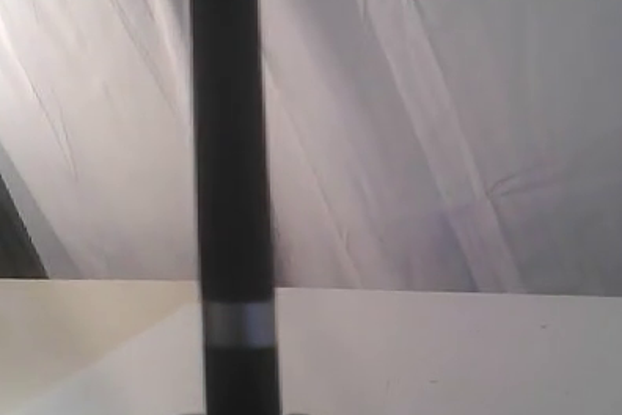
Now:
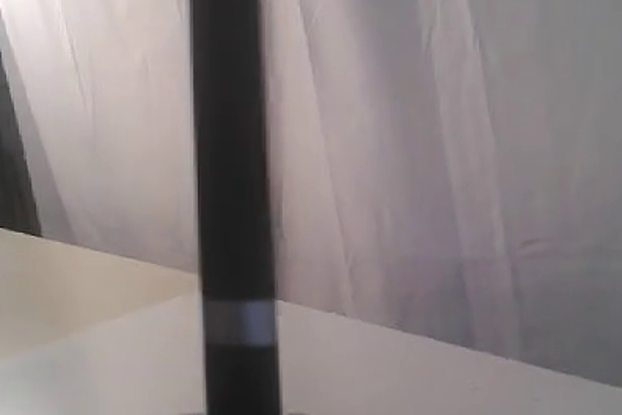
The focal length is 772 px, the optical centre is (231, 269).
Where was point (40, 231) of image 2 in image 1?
[44, 273]
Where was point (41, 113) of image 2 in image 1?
[20, 159]
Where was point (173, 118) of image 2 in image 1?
[145, 135]
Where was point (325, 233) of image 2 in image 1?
[313, 213]
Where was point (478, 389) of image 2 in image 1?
[482, 330]
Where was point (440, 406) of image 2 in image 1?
[448, 355]
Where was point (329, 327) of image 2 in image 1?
[332, 303]
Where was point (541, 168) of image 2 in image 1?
[499, 105]
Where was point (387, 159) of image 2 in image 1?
[353, 129]
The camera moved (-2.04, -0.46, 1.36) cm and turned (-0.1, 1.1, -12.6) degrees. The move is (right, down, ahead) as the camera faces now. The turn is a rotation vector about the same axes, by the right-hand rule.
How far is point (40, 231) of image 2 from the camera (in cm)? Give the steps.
Match in image 1: (44, 273)
Lens distortion: small
Corrected for the turn = (44, 273) rotated by (0.1, -1.1, 12.6) degrees = (32, 229)
Parallax in x = 32 - 40 = -8 px, too small to triangulate
Depth by eye ~ 209.5 cm
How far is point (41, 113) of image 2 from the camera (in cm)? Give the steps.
Match in image 1: (20, 159)
Lens distortion: small
Corrected for the turn = (20, 159) rotated by (0.1, -1.1, 12.6) degrees = (33, 112)
Parallax in x = 33 - 41 = -8 px, too small to triangulate
Depth by eye ~ 184.7 cm
